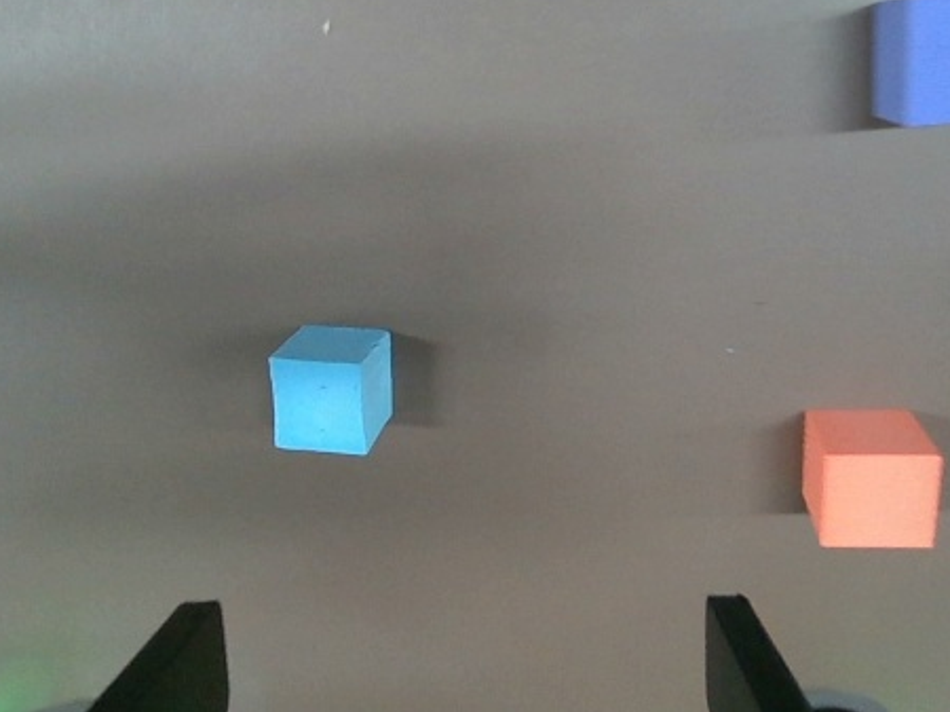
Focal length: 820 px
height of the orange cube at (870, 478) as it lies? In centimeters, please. 5.9 cm
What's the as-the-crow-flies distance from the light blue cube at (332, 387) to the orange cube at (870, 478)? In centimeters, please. 31.3 cm
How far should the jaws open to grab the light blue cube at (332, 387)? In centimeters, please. 7.5 cm
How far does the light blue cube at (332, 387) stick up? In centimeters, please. 6.1 cm
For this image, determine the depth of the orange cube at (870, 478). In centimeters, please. 45.8 cm
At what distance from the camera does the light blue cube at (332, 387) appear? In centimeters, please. 48.2 cm
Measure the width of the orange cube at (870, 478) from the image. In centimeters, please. 7.4 cm
